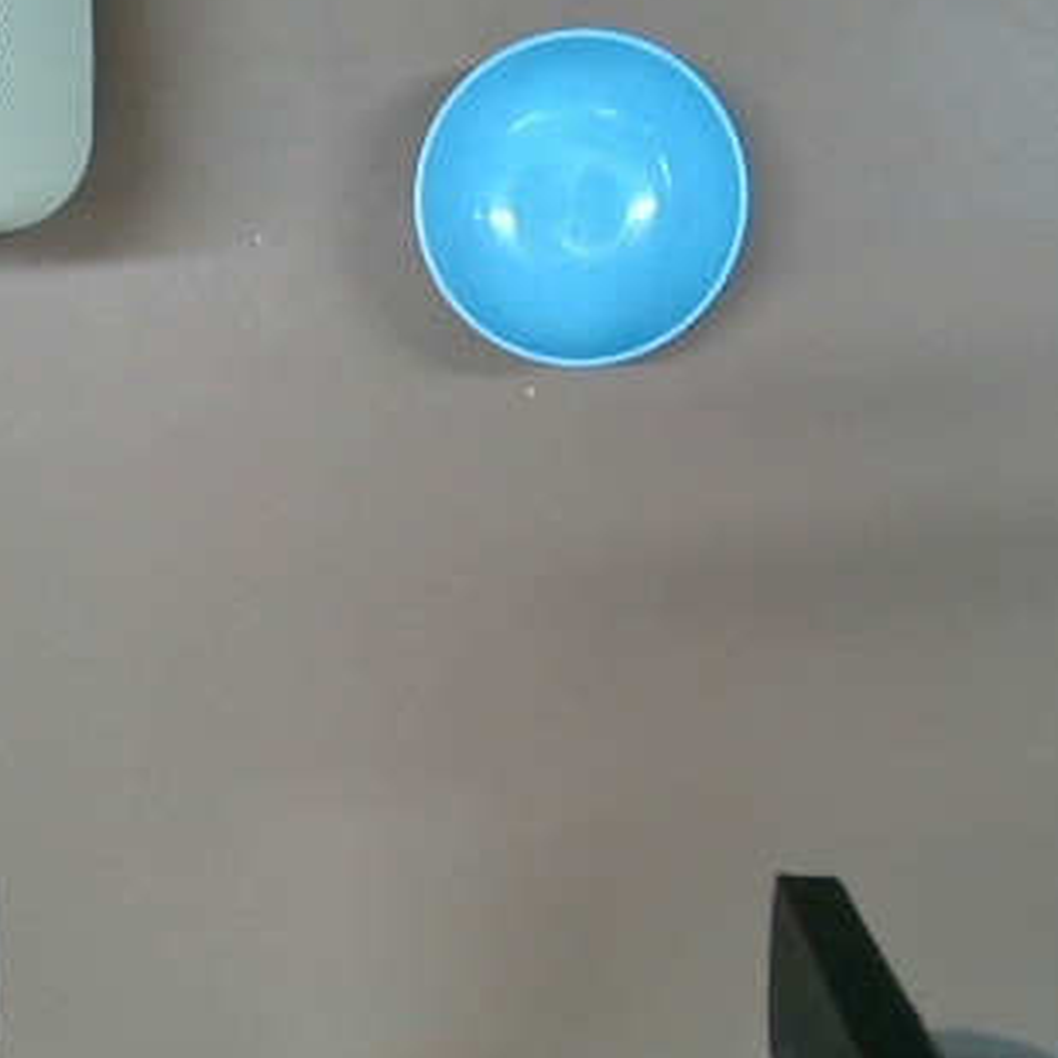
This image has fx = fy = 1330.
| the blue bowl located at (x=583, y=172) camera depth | 0.571 m. |
